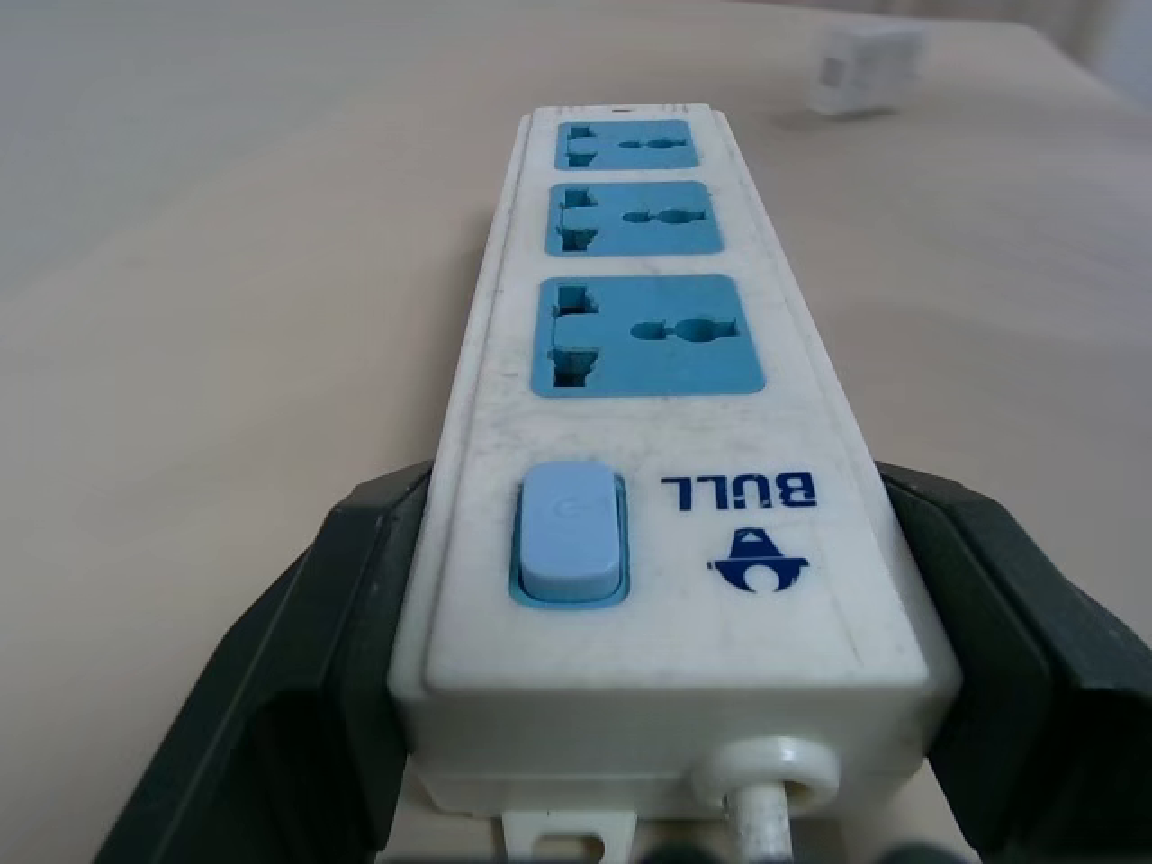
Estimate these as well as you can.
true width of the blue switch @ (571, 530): 1.2 centimetres
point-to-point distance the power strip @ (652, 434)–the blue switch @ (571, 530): 2.1 centimetres
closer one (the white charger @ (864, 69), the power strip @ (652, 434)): The power strip
